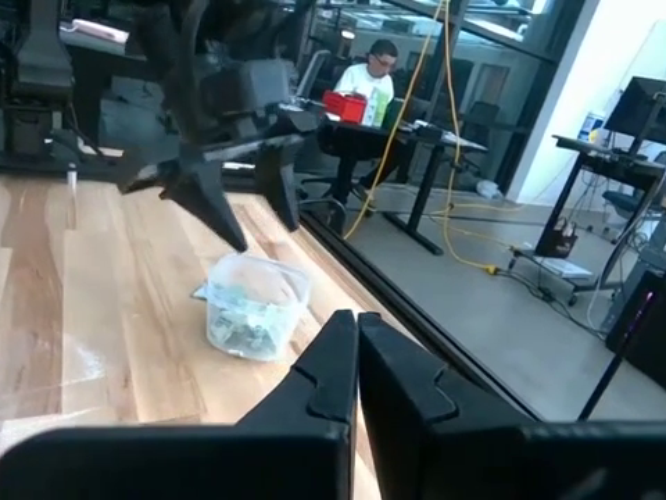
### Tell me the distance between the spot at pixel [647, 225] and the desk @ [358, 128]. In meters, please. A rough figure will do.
approx. 2.1 metres

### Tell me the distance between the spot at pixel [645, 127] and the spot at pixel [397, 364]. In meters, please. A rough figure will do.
approx. 3.5 metres

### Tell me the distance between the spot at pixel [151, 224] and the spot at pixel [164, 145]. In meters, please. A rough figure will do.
approx. 0.3 metres

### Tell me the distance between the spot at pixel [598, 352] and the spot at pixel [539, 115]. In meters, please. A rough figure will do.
approx. 2.7 metres

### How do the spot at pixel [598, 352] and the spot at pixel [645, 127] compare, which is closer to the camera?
the spot at pixel [598, 352]

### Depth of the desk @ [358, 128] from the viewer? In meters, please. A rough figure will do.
approx. 2.6 metres

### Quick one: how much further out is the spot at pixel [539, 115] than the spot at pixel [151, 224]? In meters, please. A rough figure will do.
approx. 3.8 metres

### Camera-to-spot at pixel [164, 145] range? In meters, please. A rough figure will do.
approx. 0.3 metres

